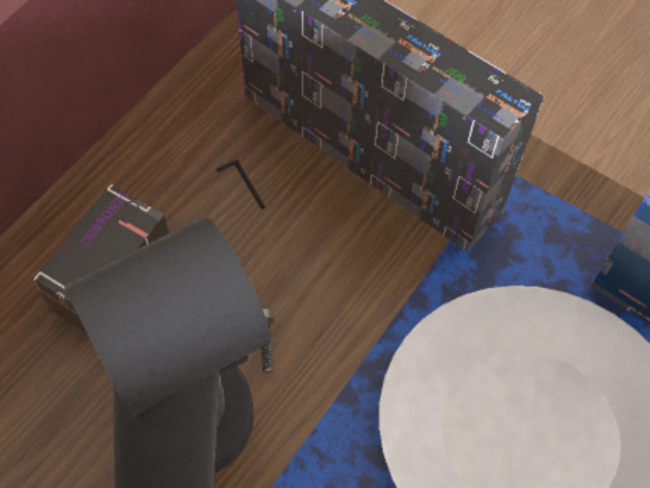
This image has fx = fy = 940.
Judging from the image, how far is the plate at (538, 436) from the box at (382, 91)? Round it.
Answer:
I'd say 13 in.
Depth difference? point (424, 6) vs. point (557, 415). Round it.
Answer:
Around 49 in, I think.
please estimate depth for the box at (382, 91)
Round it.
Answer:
33 in from the camera.
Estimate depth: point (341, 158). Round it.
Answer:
39 in, roughly.
